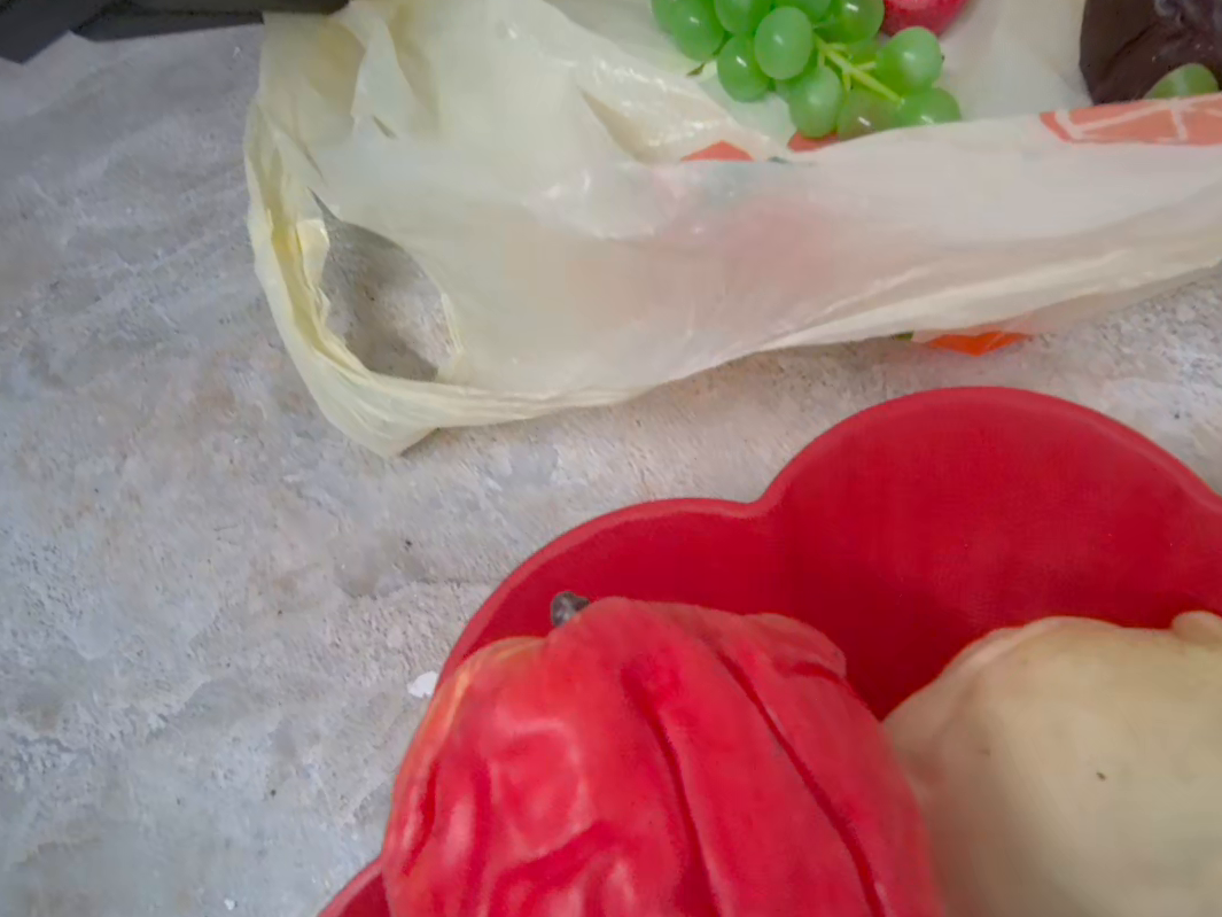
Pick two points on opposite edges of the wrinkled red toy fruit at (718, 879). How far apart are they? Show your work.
True size ≈ 5.4 cm
Endpoints: (383, 879), (932, 879)
Size in pixels = 932 - 383 = 549 px
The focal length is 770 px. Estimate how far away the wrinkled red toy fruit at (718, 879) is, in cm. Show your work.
Depth = focal length · true size / size in pixels = 770 · 5.4 / 549 = 7.6 cm
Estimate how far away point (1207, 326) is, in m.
0.22
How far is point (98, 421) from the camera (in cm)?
26.0
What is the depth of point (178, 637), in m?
0.22
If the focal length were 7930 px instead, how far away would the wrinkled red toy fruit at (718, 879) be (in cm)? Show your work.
Depth = focal length · true size / size in pixels = 7930 · 5.4 / 549 = 78.0 cm
